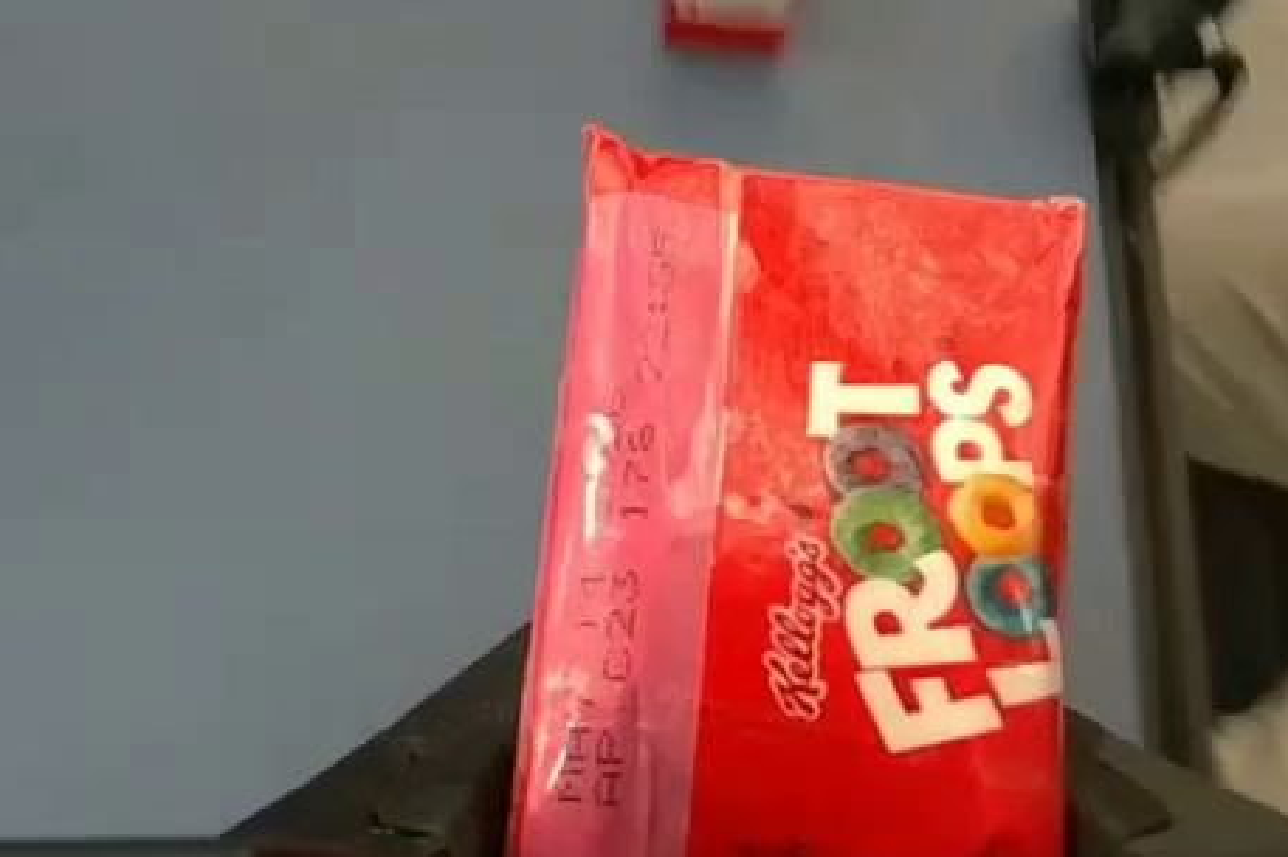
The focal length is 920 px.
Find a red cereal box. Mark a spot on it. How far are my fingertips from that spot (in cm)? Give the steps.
Where the fingertips would meet: at (718, 653), depth ≈ 11.0 cm
Red cereal box: at (790, 799), depth ≈ 6.5 cm
Forward = object depth − fingertip depth = 6.5 − 11.0 = -4.5 cm
Right of the fingertips ≈ 0.1 cm
Down from the fingertips ≈ 0.3 cm
Total distance = √(forward² + right² + down²) = √((-4.5)² + 0.1² + 0.3²) = 4.5 cm
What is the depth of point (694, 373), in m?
0.072
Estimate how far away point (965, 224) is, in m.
0.075
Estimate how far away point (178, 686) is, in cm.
22.0
